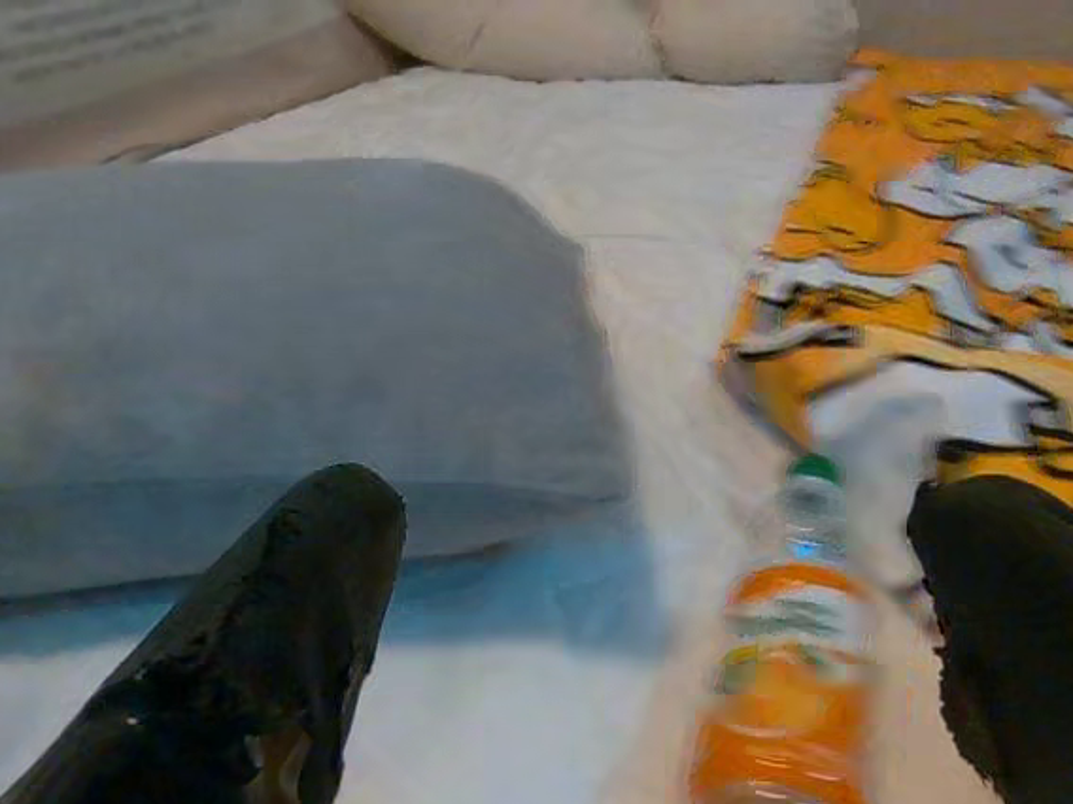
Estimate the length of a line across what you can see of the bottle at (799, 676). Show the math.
Physical size ≈ 5.1 cm
Endpoints: (713, 680), (868, 674)
Apparent size = √((868 - 713)² + (680 - 674)²) = 155 px
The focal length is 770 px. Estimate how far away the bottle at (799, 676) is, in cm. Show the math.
Depth = focal length · physical size / apparent size = 770 · 5.1 / 155 = 25.3 cm
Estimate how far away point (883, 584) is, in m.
0.336
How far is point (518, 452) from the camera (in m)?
0.270
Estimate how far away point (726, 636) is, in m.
0.285
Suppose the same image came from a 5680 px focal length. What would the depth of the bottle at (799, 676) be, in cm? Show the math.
Depth = focal length · physical size / apparent size = 5680 · 5.1 / 155 = 186.9 cm
